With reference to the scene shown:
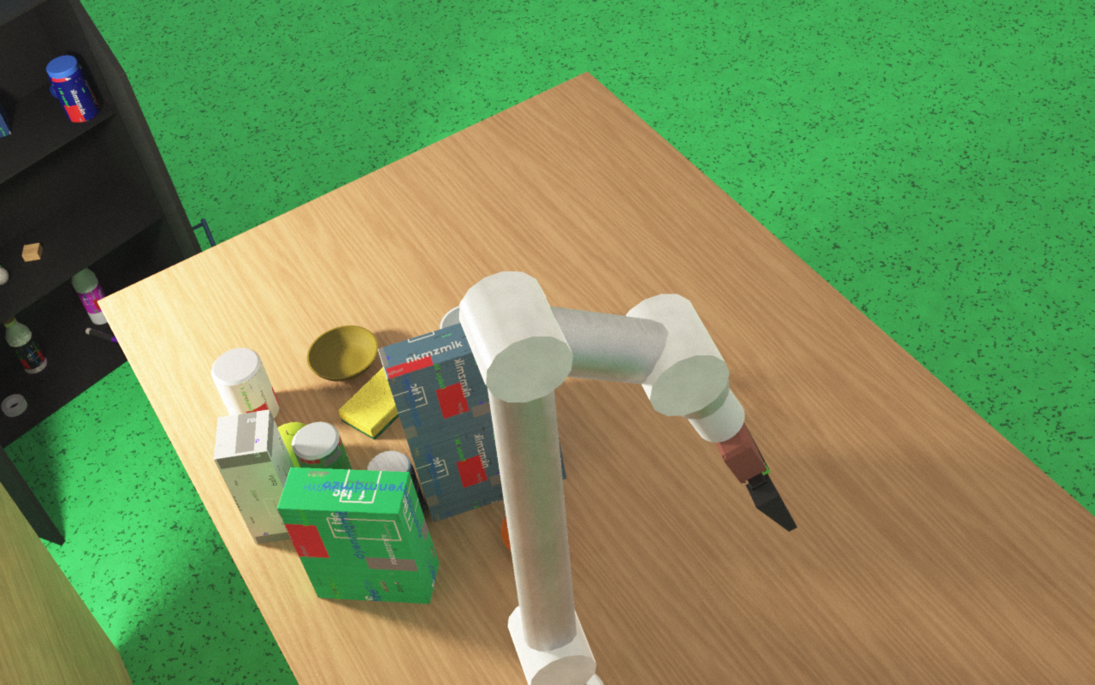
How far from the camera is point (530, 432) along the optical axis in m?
1.238

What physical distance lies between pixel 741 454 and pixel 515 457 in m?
0.236

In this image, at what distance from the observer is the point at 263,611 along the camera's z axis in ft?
6.004

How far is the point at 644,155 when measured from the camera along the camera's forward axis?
7.772 ft

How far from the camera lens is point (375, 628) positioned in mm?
1791

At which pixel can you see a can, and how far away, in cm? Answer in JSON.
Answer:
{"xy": [244, 383], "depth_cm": 197.6}

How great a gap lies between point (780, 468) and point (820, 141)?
6.515 ft

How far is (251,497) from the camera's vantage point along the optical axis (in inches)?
72.02

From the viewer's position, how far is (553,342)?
114.6cm

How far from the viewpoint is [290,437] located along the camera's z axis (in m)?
1.932

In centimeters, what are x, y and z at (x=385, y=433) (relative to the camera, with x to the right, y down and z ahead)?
(-23.9, 13.4, 201.5)

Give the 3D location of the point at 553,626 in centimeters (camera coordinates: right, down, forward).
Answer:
(0.7, 30.6, 147.1)

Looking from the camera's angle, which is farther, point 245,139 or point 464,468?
point 245,139

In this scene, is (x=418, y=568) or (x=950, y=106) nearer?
(x=418, y=568)

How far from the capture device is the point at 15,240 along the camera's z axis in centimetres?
332.2

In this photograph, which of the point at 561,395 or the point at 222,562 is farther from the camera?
the point at 222,562

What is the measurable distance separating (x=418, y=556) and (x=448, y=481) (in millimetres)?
133

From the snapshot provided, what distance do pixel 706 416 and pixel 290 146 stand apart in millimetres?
2877
